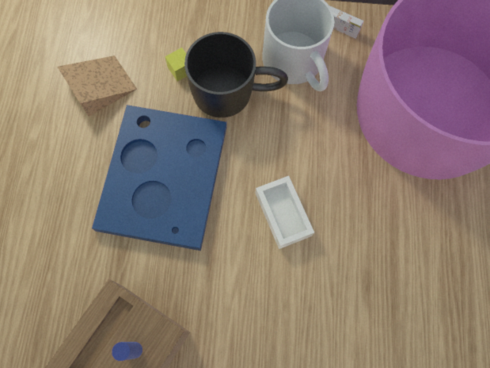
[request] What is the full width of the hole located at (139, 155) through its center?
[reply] 4.5 centimetres
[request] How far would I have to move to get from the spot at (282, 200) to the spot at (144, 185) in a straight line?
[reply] 16.6 centimetres
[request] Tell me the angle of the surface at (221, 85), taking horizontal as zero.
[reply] 0°
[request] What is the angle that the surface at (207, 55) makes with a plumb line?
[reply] 3°
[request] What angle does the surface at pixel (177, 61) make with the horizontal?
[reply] 0°
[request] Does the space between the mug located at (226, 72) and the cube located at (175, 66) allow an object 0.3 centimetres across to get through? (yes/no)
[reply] yes
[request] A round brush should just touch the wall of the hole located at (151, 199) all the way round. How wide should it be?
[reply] 4.7 centimetres
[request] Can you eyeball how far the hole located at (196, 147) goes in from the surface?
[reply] 0.5 centimetres
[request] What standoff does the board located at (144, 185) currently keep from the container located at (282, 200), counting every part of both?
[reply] 5.1 centimetres
